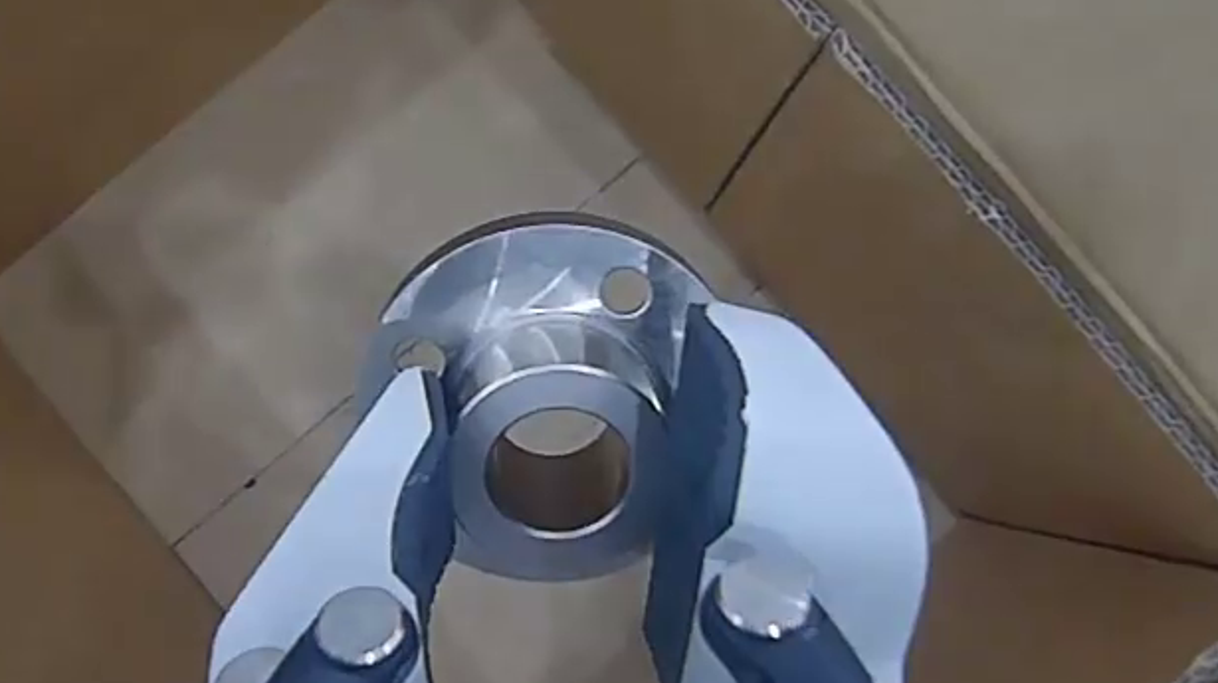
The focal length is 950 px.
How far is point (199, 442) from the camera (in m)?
0.34
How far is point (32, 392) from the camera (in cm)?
32.9
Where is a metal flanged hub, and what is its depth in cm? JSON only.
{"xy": [551, 329], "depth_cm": 13.2}
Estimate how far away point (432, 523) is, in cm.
11.3
